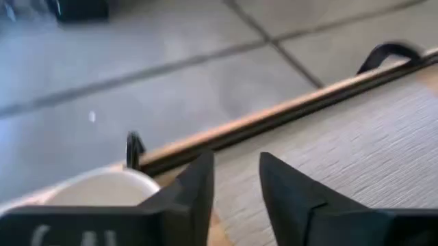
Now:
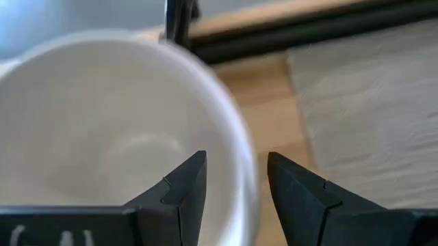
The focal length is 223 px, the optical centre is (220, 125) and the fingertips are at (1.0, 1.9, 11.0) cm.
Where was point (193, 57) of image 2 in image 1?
[143, 174]
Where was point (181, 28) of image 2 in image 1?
[135, 159]
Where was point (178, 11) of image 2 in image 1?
[133, 150]
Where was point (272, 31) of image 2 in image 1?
[188, 152]
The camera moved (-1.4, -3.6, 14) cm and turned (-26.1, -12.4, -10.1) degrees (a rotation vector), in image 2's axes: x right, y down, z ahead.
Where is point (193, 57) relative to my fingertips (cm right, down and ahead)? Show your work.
Match in image 1: (143, 174)
Lens distortion: small
Corrected for the turn = (143, 174) rotated by (26.1, 12.4, 10.1) degrees = (196, 61)
Parallax in y = 61 - 57 = 4 px, too small to triangulate
Depth ~ 17.9 cm
Right of the camera = (x - centre x) * depth / focal length = (193 - 220) * 17.9 / 223 = -2.2 cm
Down from the camera = (y - centre y) * depth / focal length = (57 - 125) * 17.9 / 223 = -5.5 cm
Offset = (right, down, depth) - fingertips = (-2.2, -5.5, 17.9) - (1.0, 1.9, 11.0) = (-3.2, -7.4, 6.9) cm
Is that point where the fingertips would close? no
